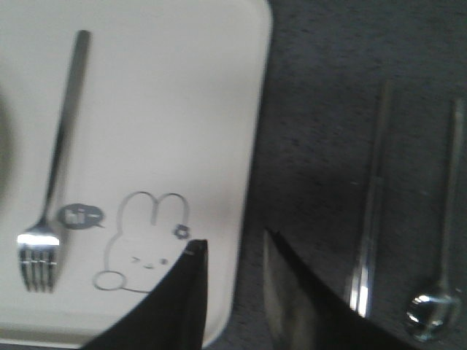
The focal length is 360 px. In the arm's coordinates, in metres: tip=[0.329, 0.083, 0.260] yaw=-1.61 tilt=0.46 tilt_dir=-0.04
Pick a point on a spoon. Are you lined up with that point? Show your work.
Spoon: pixel (432, 313)
Going straight down, the gripper lands at: (239, 230)
Offset right in the image ~ 0.138 m
Offset up in the image ~ -0.064 m
Image right, in the arm's axes = (cos(yaw), sin(yaw)) = (cos(-1.61), sin(-1.61)) = (-0.039, -0.999)
Image up, in the arm's axes = (-sin(yaw), cos(yaw)) = (0.999, -0.039)
Move = offset right * image right + offset up * image up = 0.138 * (-0.039, -0.999) + (-0.064) * (0.999, -0.039) = (-0.069, -0.135) m
New position = tip + move = (0.329, 0.083) + (-0.069, -0.135) = (0.260, -0.052) m
Length of the move = sqrt((-0.069)**2 + (-0.135)**2) = 0.152 m
Lined up (within 0.02 m)? 0.152 >= 0.02, so no
